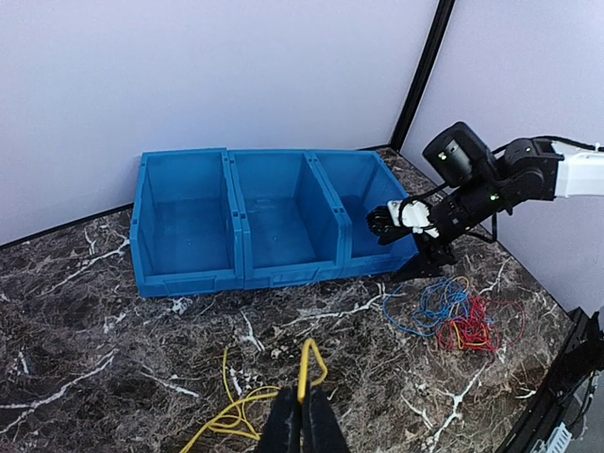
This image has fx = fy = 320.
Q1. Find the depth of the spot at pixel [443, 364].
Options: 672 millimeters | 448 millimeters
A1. 448 millimeters

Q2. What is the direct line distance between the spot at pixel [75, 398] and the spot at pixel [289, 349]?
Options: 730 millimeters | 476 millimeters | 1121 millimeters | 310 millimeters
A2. 310 millimeters

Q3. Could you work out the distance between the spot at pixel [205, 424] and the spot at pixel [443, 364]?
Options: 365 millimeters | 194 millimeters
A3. 365 millimeters

